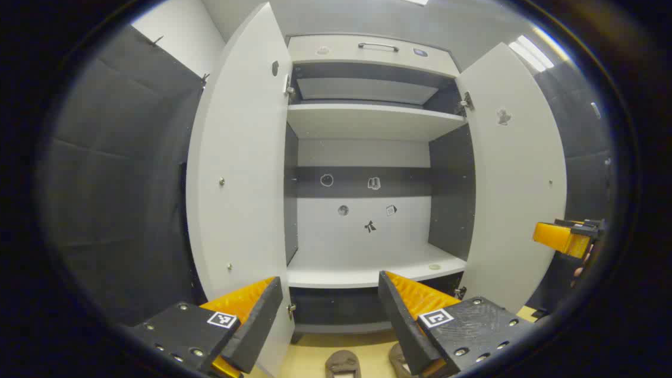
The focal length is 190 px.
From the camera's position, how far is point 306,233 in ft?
1.918

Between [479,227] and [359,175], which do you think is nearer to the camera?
[479,227]

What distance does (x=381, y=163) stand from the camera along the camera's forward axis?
1.994 feet

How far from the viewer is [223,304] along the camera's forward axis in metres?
0.083

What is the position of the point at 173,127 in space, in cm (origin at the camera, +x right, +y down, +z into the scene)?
(-73.4, -31.1, 57.9)

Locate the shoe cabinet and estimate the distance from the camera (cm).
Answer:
[369, 123], 49.0 cm

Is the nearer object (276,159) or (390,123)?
(276,159)

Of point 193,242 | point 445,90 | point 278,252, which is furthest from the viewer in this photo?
point 445,90

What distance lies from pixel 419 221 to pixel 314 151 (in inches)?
17.86

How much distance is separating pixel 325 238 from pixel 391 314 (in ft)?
1.664

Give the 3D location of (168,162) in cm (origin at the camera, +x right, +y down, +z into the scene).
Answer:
(-70.0, -11.8, 55.8)

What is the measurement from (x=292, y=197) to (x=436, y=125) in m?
0.478

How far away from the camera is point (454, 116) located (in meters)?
0.403

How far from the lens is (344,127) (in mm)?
518

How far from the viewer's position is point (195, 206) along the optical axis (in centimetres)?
12.3

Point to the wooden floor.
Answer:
(306, 370)

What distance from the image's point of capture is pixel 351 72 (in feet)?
1.551

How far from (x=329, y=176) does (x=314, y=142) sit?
135mm

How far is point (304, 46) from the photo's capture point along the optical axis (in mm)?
410
